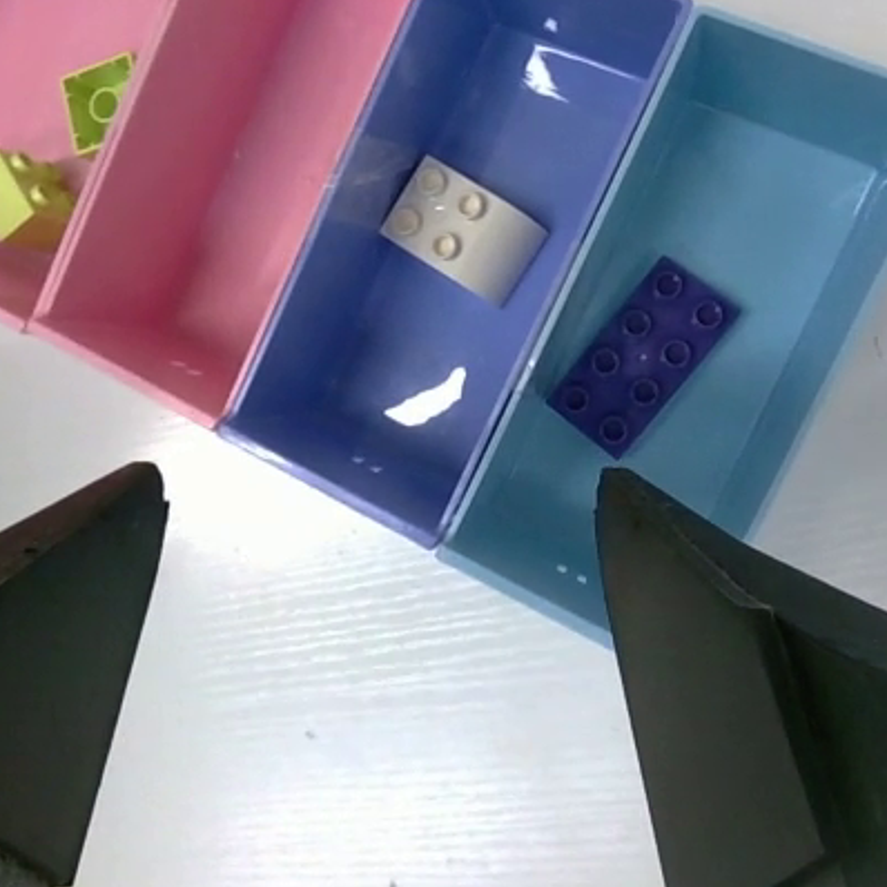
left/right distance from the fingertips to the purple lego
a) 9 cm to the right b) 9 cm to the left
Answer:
a) 9 cm to the right
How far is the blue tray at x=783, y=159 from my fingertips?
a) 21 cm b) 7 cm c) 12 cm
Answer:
a) 21 cm
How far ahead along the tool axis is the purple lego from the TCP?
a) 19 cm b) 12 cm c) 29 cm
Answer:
b) 12 cm
